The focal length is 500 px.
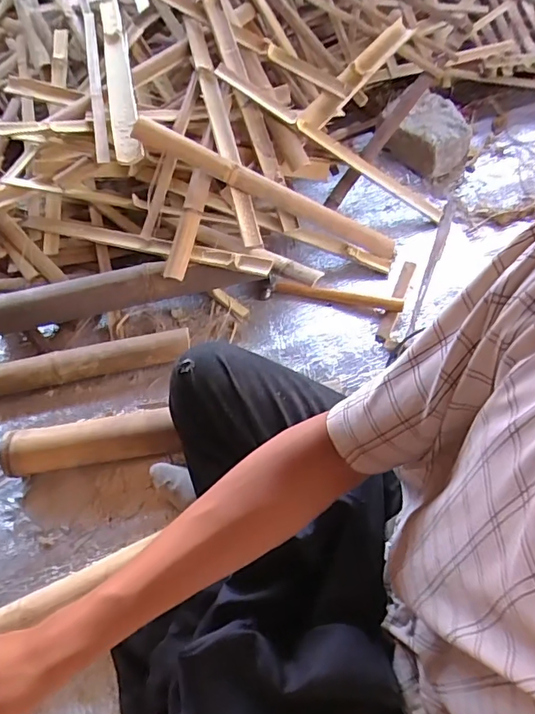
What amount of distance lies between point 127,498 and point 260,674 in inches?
14.99

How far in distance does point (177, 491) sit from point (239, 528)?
0.313m

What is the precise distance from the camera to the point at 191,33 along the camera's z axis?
96.3 centimetres

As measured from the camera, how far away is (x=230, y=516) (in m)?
0.404

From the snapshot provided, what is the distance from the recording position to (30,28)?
3.353 feet

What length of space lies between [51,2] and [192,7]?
0.341 meters

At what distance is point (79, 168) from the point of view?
0.960 m

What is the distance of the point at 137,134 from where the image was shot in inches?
33.52

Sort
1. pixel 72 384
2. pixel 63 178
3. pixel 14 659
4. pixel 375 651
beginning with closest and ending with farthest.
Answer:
pixel 14 659 < pixel 375 651 < pixel 72 384 < pixel 63 178

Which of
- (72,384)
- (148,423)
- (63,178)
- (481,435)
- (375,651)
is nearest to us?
(481,435)

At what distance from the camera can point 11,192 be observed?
95.0 centimetres

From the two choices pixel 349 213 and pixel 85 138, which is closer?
pixel 85 138

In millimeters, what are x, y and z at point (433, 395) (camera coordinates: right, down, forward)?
(114, 27, 346)

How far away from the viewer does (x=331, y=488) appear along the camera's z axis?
1.437ft

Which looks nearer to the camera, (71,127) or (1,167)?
(71,127)

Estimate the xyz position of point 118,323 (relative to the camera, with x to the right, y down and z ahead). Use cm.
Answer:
(-28.0, -6.4, 93.9)

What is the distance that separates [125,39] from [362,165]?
0.540 meters

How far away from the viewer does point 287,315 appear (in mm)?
918

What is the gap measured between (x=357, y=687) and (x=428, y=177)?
3.134 ft

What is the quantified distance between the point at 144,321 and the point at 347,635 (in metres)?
0.656

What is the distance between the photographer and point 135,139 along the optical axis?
2.785 feet

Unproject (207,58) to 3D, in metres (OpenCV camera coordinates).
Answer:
(-0.118, -0.587, 0.983)

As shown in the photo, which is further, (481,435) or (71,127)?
(71,127)
